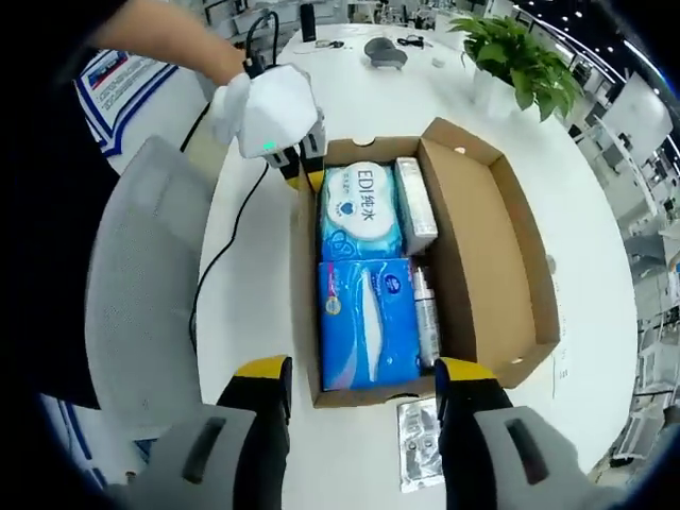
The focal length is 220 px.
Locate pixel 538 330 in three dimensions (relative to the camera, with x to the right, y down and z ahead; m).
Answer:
(0.246, 0.097, 0.220)

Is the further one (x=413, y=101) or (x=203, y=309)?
(x=413, y=101)

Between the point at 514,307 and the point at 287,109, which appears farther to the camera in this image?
the point at 514,307

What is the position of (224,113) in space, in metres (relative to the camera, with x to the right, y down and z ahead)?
(-0.092, -0.101, 0.109)

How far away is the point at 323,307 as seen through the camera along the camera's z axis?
0.21 m

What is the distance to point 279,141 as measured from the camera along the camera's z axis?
0.474ft

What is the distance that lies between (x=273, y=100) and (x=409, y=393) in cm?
25.6

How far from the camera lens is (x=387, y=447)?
206 millimetres

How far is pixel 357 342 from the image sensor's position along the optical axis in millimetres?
196

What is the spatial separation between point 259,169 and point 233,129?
229 millimetres

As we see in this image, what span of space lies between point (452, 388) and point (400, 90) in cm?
60.5

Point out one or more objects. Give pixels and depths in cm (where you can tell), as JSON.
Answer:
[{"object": "white desk", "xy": [351, 96], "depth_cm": 41.9}, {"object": "potted green plant", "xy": [521, 53]}, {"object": "shoe box", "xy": [483, 255], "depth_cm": 21.5}, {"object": "grey mesh chair", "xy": [138, 288]}, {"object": "silver foil packet", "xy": [420, 441], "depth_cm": 20.9}]

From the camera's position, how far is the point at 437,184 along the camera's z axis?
22.9cm

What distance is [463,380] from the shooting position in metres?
0.08

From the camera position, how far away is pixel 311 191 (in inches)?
10.83

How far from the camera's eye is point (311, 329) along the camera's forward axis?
20.5cm

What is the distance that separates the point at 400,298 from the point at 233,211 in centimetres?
27.6
